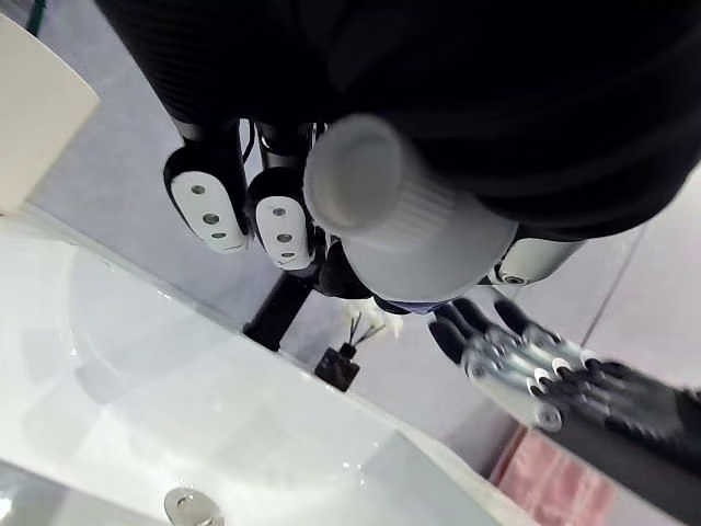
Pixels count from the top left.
which of the white cap near <405, 209> and the spot at <35, 143> does the camera see from farther away
spot at <35, 143>
For my depth test, please say which of the spot at <106, 180> and the spot at <137, 378> is the farther object.
spot at <106, 180>
Report the point-to-point distance between the white cap near <405, 209> and the spot at <112, 370>. In centimeters, please.
34.1
Need depth of the spot at <243, 339> from the camera. In centimeters, please.
35.9
Depth of the spot at <237, 287> from the viewer (centimeters)?
45.4
